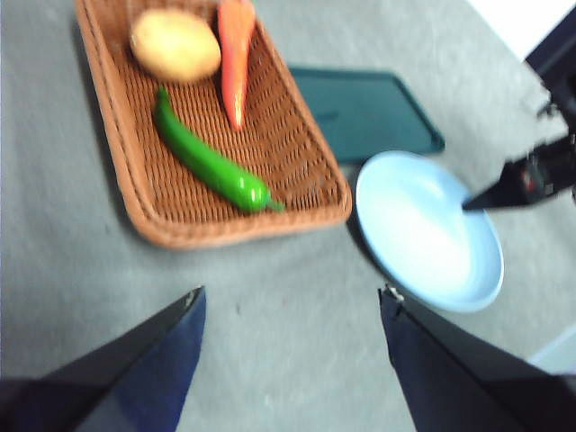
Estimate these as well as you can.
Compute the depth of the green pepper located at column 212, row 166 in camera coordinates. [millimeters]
358 mm

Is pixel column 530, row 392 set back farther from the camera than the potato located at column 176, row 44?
no

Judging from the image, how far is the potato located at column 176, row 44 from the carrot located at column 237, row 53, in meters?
0.07 m

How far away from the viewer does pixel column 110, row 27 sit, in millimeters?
407 mm

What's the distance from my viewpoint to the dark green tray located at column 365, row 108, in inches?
23 in

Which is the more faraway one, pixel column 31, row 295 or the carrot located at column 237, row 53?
the carrot located at column 237, row 53

